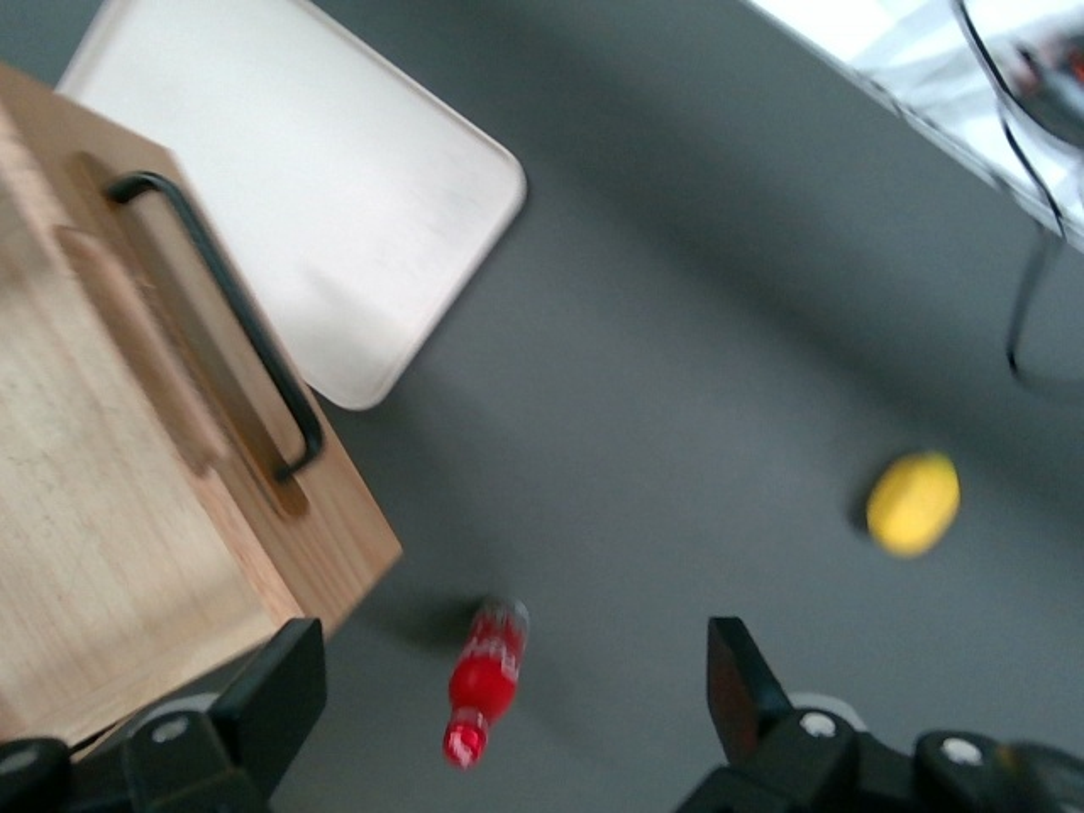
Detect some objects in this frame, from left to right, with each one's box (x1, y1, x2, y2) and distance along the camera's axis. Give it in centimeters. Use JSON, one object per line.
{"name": "wooden drawer box", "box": [0, 64, 400, 742], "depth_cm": 38.6}
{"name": "white tray", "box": [59, 0, 525, 408], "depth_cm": 57.0}
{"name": "red soda bottle", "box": [444, 600, 528, 769], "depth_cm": 48.7}
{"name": "yellow lemon", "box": [867, 452, 960, 557], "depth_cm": 53.7}

